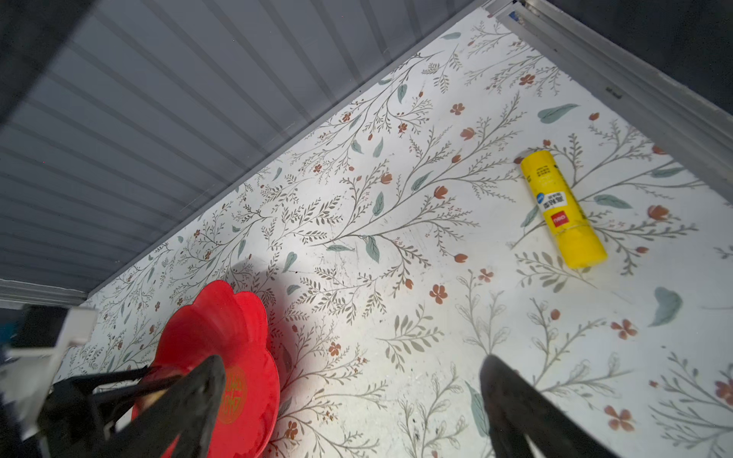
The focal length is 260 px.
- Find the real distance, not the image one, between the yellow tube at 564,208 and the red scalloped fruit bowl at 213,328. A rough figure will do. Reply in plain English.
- I'd say 43 cm.
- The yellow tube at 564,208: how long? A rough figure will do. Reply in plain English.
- 10 cm end to end.
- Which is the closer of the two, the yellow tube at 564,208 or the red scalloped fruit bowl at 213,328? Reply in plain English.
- The yellow tube, by the look of it.
